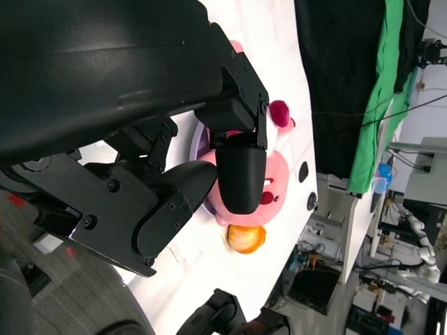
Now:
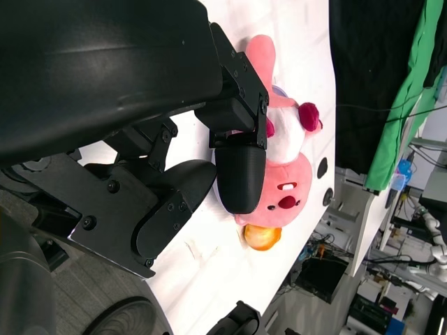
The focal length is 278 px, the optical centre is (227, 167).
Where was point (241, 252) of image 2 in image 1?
[226, 256]
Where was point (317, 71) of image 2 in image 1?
[289, 77]
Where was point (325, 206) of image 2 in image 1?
[309, 211]
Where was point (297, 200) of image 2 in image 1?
[275, 196]
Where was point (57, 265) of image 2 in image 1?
[38, 290]
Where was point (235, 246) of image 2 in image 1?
[220, 249]
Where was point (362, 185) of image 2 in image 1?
[345, 189]
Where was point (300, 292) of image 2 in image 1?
[295, 305]
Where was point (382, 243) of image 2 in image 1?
[372, 250]
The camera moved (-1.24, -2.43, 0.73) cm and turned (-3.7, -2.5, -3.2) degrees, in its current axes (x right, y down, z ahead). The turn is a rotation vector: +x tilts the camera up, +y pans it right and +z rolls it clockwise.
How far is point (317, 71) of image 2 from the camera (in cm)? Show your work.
Match in image 1: (289, 77)
Lens distortion: small
Without the rotation = (289, 77) rotated by (3.7, 2.5, 3.2) degrees = (309, 60)
Disparity in y = 60 - 71 = -11 px
Pixels from centre = 60 - 167 = -107 px
Depth = (focal length × move down - pixels from centre × move ahead) / disparity = (278 × (-2.43) - (-107) × 0.73) / (-11) = (-675.54 - (-78.11)) / (-11) = -597.43 / (-11) = 54.3 cm
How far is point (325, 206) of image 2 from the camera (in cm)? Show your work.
Match in image 1: (309, 211)
Lens distortion: small
Without the rotation = (309, 211) rotated by (3.7, 2.5, 3.2) degrees = (319, 198)
Disparity in y = 198 - 206 = -8 px, too small to triangulate
Depth ≈ 84.8 cm
